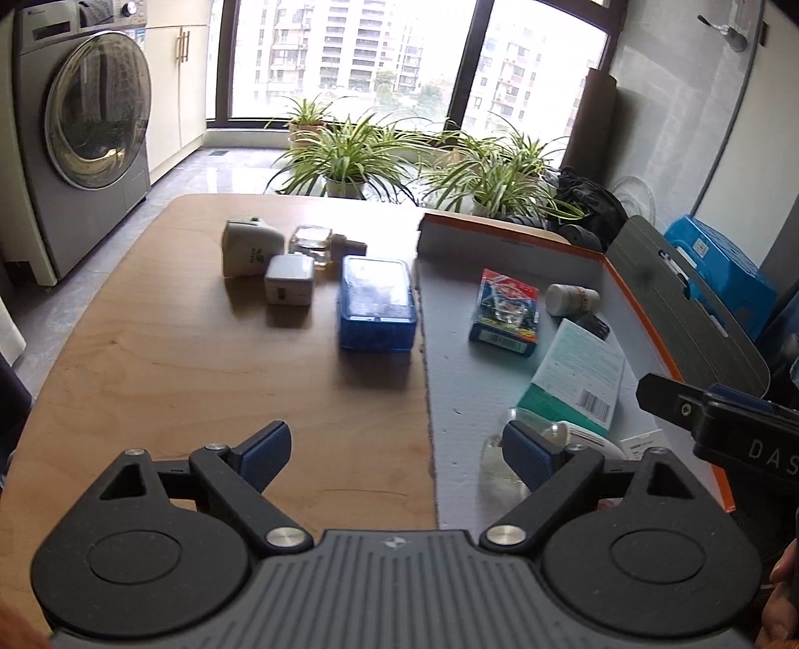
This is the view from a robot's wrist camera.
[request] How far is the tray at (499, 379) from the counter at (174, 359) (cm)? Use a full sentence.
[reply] Measured point to point, the tray at (499, 379) and the counter at (174, 359) are 25.5 centimetres apart.
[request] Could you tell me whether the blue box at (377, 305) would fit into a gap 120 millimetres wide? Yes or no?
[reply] Yes
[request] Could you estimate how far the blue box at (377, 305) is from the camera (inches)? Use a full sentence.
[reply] In this image, the depth of the blue box at (377, 305) is roughly 10.9 inches.
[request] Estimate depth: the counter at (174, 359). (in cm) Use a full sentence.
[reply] The range from the camera to the counter at (174, 359) is 24.3 centimetres.
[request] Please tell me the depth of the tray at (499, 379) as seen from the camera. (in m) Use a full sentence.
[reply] Along the camera's viewing axis, the tray at (499, 379) is 0.285 metres out.
